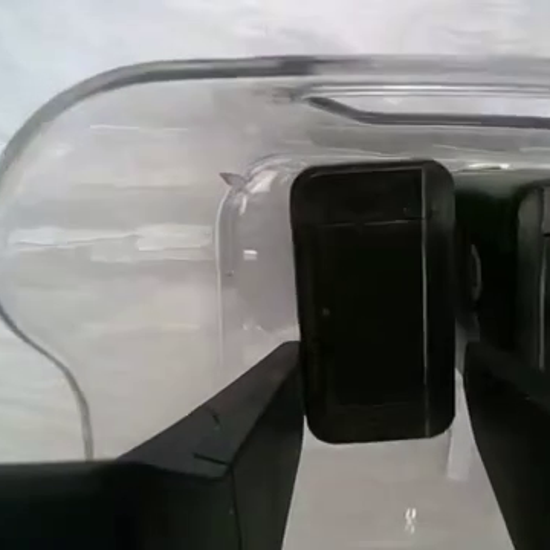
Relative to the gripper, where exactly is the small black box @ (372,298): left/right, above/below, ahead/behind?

left: 0 centimeters, up: 2 centimeters and back: 1 centimeter

